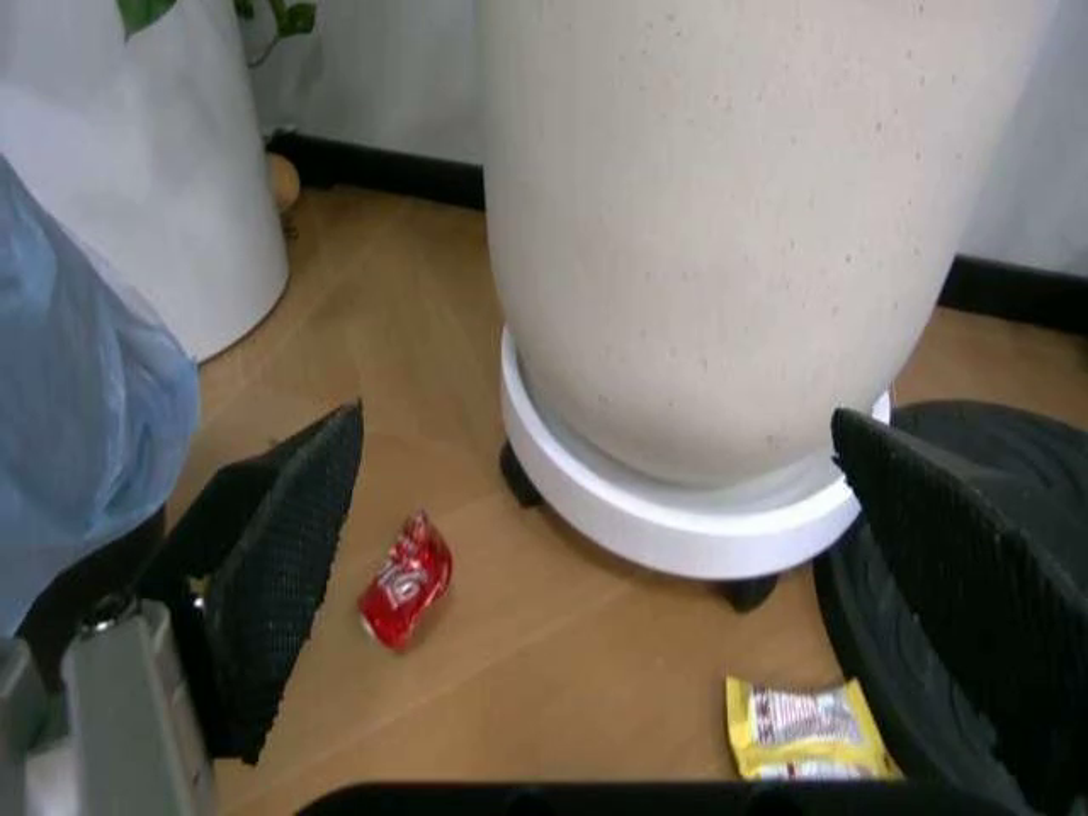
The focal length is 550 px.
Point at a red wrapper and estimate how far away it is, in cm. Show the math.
Location: (410, 582)
Edges: (384, 566), (438, 599)
Apparent size = sqrt((438 - 384)**2 + (599 - 566)**2) = 63 px
True size ~ 5.5 cm
Depth = focal length * true size / apparent size = 550 * 5.5 / 63 = 48.0 cm
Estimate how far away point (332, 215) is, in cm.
101.9
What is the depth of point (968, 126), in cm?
30.2
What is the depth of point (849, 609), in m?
0.475
